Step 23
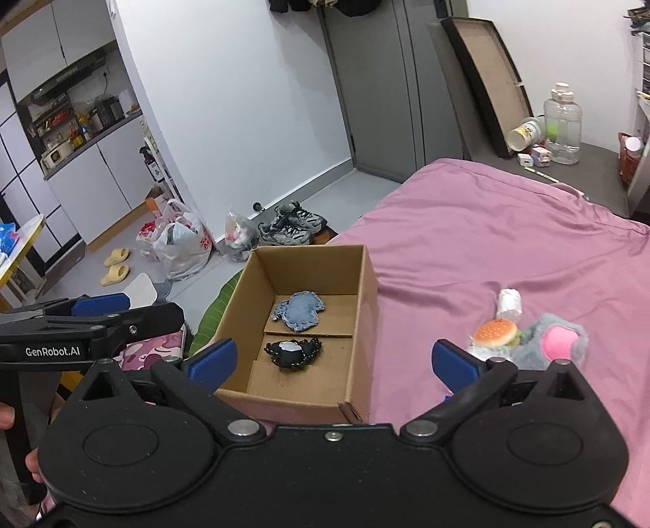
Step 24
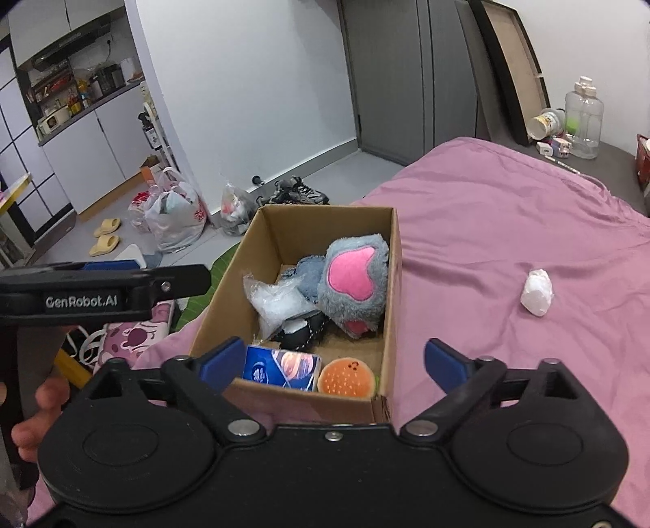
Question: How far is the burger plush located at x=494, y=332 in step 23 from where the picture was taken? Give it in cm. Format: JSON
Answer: {"result_cm": 29.9}

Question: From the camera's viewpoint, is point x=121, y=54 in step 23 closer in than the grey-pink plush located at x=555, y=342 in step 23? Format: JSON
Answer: {"result": false}

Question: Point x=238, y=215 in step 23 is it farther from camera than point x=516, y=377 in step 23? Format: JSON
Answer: {"result": true}

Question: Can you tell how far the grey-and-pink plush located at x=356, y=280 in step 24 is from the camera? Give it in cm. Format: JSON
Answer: {"result_cm": 27.9}

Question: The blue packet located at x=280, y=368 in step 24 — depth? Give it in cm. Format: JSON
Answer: {"result_cm": 27.1}

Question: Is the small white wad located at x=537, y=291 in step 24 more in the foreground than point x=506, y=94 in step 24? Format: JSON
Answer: {"result": true}

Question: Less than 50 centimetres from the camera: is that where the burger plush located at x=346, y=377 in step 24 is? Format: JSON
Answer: {"result": true}

